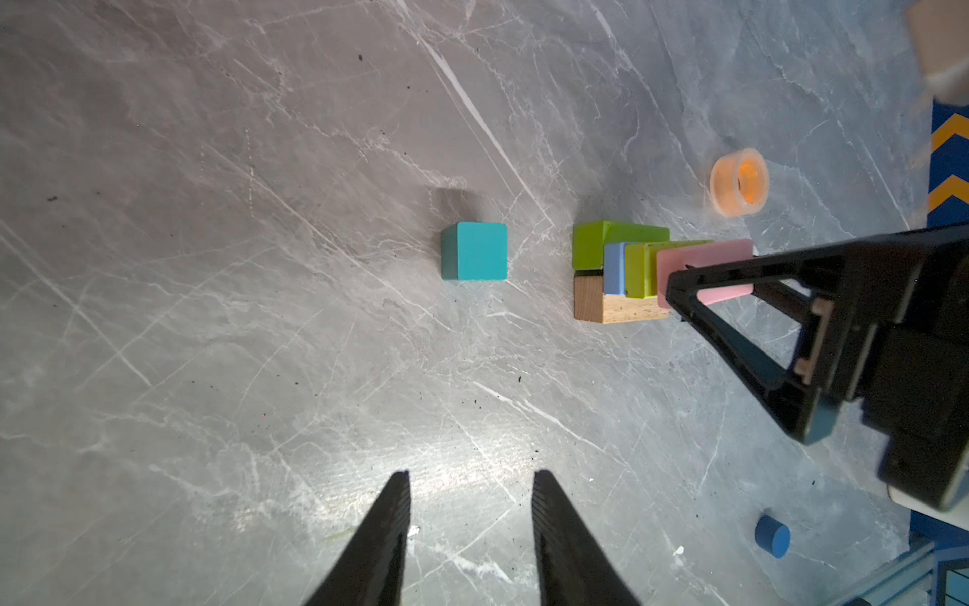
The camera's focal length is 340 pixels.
(1) What's the depth of the lime green brick located at column 597, row 234 in this frame? A rough figure will do.
Solution: I'd estimate 0.22 m.
(2) Work out how far left or right the lime green brick located at column 597, row 234 is from the claw. A rough figure will do.
Solution: 0.08 m to the right, roughly.
(3) What forward distance along the gripper's pointing direction separates the fingertips from the teal cube? A rough figure will do.
Solution: Looks like 0.12 m.
(4) To center the teal cube on the gripper's axis, what sideways and vertical motion is required? A rough figure will do.
Solution: Jog 0.00 m to the right and 0.03 m up.
(5) Find how much the lime green brick located at column 597, row 234 is above or below the end effector axis, per the wrist camera. A rough figure will do.
Solution: Offset is 0.02 m up.
